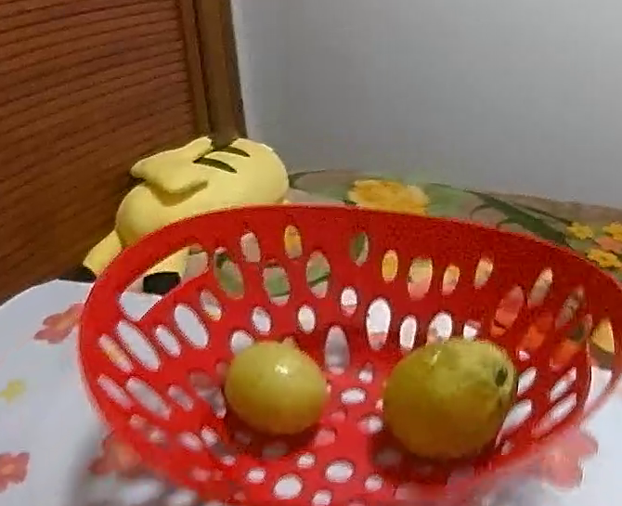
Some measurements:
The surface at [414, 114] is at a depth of 215.1 cm.
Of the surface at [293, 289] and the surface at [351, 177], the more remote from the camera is the surface at [351, 177].
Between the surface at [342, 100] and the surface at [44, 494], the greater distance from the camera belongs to the surface at [342, 100].
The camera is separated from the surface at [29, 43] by 88.6 cm.
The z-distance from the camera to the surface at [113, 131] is 111.2 cm.
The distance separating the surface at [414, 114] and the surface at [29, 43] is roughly 154.5 cm.
